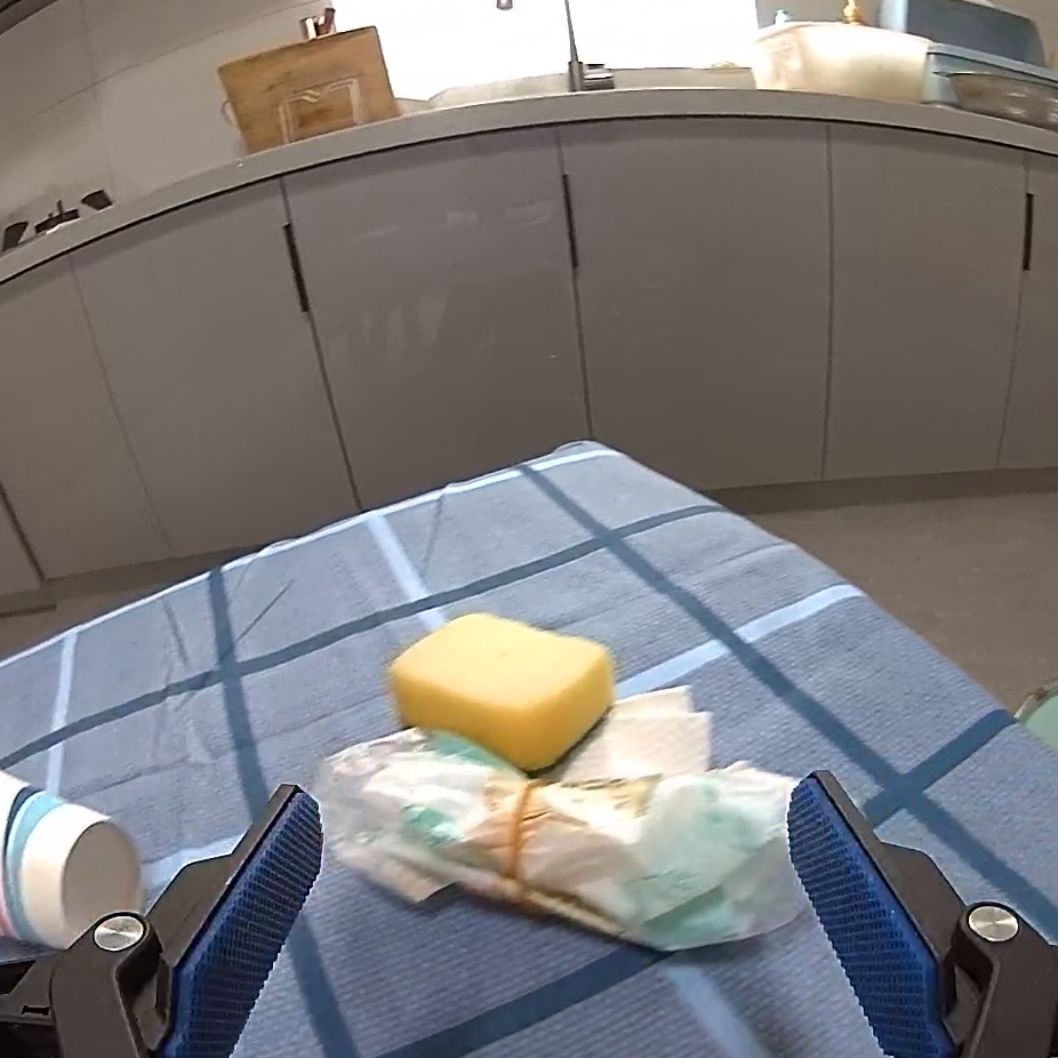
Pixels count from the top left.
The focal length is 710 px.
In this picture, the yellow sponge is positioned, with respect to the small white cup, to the right.
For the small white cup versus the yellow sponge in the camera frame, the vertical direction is down.
